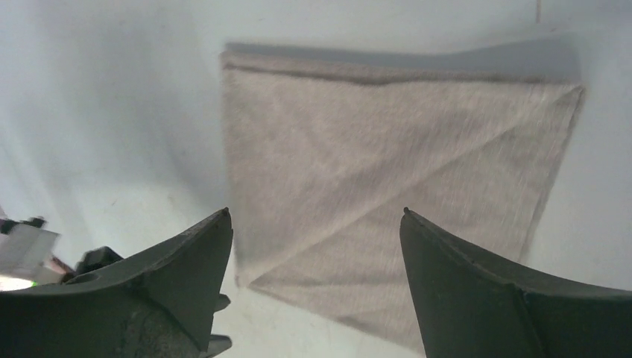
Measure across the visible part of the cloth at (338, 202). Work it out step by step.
True size ≈ 26.0 cm
Endpoints: (231, 193), (538, 219)
Size in pixels = √((538 - 231)² + (219 - 193)²) = 308 px
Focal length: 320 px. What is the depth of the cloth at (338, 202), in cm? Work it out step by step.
Distance = focal length × true size / size in pixels = 320 × 26.0 / 308 = 27.0 cm
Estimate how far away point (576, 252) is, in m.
0.208
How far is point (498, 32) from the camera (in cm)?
18.3
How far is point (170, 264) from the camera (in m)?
0.086
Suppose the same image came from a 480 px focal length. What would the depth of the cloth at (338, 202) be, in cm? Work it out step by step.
Distance = focal length × true size / size in pixels = 480 × 26.0 / 308 = 40.5 cm
